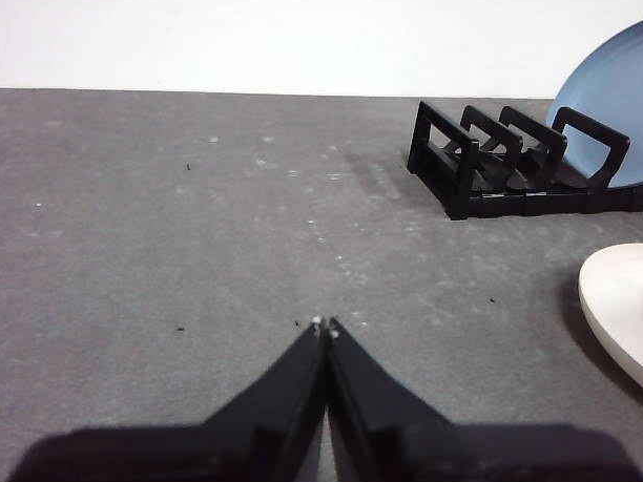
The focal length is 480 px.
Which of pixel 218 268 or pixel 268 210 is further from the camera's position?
pixel 268 210

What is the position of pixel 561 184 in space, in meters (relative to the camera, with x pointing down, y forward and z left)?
(-0.059, 0.498, -0.251)

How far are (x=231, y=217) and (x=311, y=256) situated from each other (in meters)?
0.088

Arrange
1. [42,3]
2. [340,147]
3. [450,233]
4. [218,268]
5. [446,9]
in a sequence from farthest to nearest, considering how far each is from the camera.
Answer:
[446,9] > [42,3] > [340,147] > [450,233] > [218,268]

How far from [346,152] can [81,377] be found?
0.396 meters

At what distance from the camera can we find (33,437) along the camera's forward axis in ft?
0.764

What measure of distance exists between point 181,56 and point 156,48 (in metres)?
0.036

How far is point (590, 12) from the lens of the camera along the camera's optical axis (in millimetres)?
800

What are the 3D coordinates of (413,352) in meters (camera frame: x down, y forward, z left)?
(0.070, 0.301, -0.058)

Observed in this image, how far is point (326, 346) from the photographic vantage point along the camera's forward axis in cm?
11.1

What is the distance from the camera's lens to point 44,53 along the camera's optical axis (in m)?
0.670

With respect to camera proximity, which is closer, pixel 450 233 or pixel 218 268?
pixel 218 268

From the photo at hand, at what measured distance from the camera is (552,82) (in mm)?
860

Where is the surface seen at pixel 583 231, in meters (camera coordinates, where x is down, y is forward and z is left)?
(-0.009, 0.452, -0.248)

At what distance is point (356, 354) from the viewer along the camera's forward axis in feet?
0.347

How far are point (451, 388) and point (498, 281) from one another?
0.410 ft

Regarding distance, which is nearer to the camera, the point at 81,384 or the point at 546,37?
the point at 81,384

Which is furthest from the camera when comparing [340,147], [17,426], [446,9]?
[446,9]

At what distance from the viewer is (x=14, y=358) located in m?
0.271

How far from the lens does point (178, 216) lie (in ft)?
1.360

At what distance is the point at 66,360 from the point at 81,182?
23.2 cm

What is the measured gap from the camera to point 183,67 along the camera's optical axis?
0.719 m

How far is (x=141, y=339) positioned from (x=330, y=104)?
0.535m
